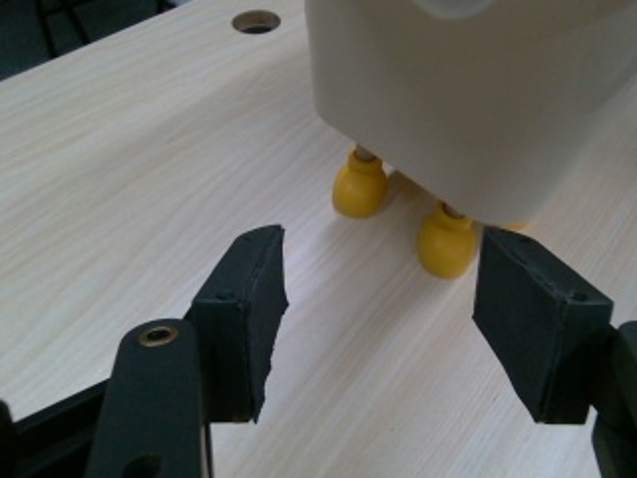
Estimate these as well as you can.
the point at (x=257, y=391) distance from viewpoint:
8.4 cm
the point at (x=363, y=455) distance from viewpoint:
20.4 cm
depth reading for the point at (x=281, y=56):
40.6 cm
depth at the point at (x=552, y=343):
7.1 cm
the point at (x=357, y=118) z-depth:
21.2 cm
deeper of the point at (x=426, y=383) and the point at (x=562, y=383):
the point at (x=426, y=383)
